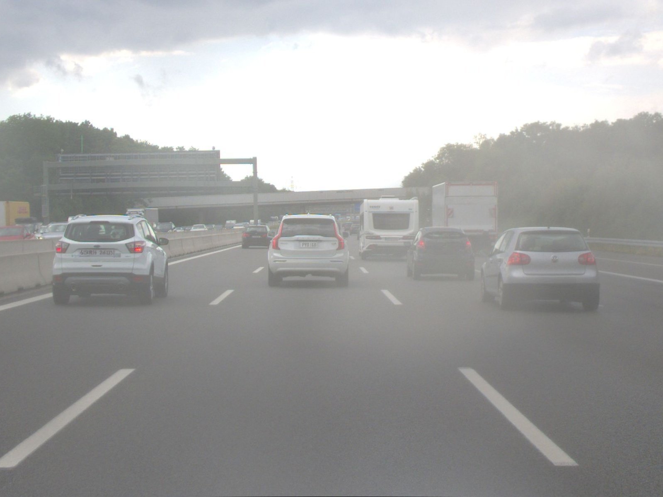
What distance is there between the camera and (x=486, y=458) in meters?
9.40

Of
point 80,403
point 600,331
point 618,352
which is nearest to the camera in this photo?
point 80,403

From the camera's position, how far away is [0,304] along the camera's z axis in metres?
25.9

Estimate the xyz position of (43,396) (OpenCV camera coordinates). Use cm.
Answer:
(-252, 129, 1240)

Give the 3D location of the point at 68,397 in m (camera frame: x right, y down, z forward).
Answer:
(-2.26, 1.27, 12.21)

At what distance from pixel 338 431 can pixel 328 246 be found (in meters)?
21.6

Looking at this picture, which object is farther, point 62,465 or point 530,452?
point 530,452

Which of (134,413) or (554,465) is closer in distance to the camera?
(554,465)

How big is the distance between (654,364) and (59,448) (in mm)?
8007

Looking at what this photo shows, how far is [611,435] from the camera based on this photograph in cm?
1035

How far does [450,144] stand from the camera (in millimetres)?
66675

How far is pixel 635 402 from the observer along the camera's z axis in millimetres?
12339

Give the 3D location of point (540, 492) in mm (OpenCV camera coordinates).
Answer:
(1195, 1389, 8148)

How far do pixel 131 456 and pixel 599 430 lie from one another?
3.58 meters

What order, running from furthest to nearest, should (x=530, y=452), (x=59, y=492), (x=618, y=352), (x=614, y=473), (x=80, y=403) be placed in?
(x=618, y=352) → (x=80, y=403) → (x=530, y=452) → (x=614, y=473) → (x=59, y=492)

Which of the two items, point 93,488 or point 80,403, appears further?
point 80,403

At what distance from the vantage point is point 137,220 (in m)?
24.8

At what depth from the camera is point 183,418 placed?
11.1 metres

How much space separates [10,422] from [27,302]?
51.7ft

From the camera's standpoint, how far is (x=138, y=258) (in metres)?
24.3

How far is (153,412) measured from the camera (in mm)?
11514

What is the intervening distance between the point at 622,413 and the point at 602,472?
9.86 ft

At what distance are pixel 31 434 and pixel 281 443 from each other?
1762 mm
